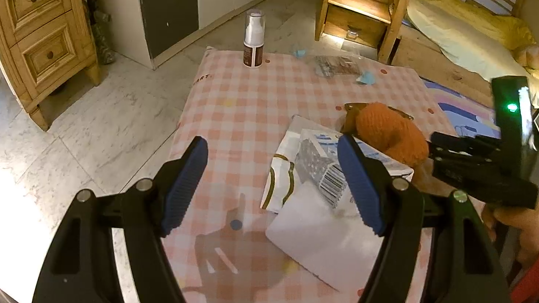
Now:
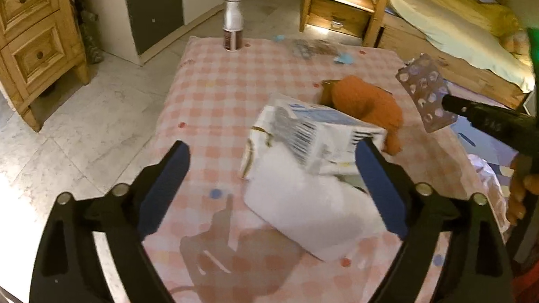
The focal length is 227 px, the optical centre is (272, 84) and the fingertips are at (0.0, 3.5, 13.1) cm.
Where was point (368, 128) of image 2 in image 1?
[398, 170]
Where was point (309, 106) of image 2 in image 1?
[335, 137]
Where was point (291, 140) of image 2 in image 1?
[320, 181]
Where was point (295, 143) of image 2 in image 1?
[325, 186]
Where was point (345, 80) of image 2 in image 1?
[370, 107]
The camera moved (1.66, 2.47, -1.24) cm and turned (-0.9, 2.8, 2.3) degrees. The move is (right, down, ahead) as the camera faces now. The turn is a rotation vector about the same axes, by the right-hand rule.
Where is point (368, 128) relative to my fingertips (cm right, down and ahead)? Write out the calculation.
Match in image 1: (398, 170)
Lens distortion: too large to triangulate
Estimated depth: about 16.1 cm
Right of the camera: about 7.4 cm
Down from the camera: about 3.4 cm
From the fingertips = (right, down, depth) - fingertips = (7.4, 3.4, 16.1) - (0.0, 3.5, 13.1) = (7.4, -0.1, 3.0) cm
Would the fingertips close on that exact spot? no
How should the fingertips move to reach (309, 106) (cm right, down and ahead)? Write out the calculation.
Match in image 1: (335, 137)
Lens distortion: too large to triangulate
Estimated depth: about 23.9 cm
Right of the camera = (x - centre x) * depth / focal length = (309 - 272) * 23.9 / 227 = 3.9 cm
Down from the camera = (y - centre y) * depth / focal length = (106 - 84) * 23.9 / 227 = 2.3 cm
From the fingertips = (right, down, depth) - fingertips = (3.9, 2.3, 23.9) - (0.0, 3.5, 13.1) = (3.9, -1.2, 10.8) cm
Would the fingertips close on that exact spot? no
